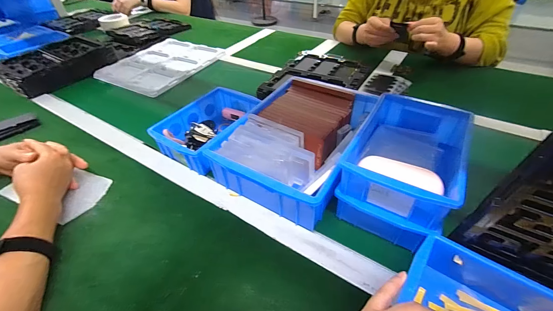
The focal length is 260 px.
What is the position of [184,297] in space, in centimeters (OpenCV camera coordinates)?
(-11.5, 17.6, 32.1)

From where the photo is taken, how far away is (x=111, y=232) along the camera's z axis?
15.50 inches

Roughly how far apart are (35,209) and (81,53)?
0.69 metres

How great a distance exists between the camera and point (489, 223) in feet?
0.82

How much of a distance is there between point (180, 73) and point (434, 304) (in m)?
0.78

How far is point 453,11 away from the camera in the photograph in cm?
74.2

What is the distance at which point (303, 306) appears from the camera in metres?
0.31

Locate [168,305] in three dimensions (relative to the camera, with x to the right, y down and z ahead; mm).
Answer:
(-131, 182, 314)

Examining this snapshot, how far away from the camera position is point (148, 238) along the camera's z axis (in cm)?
38.3

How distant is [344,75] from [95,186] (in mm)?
601

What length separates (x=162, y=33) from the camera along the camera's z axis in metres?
1.06

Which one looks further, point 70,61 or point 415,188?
point 70,61

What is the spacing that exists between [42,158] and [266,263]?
39.5cm

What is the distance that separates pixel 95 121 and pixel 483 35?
1027mm

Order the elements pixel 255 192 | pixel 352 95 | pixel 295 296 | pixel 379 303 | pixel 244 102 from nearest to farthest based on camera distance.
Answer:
pixel 379 303 < pixel 295 296 < pixel 255 192 < pixel 352 95 < pixel 244 102

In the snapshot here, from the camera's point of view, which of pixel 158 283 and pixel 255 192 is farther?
pixel 255 192

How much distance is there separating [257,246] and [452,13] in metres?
0.84

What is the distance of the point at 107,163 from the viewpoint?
509 mm

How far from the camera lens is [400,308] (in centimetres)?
23.4

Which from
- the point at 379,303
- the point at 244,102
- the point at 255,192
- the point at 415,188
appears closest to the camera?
the point at 379,303

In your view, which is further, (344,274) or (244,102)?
(244,102)

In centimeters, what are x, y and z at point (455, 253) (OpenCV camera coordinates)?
(19.9, 10.9, 28.8)

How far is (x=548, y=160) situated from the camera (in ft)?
0.57
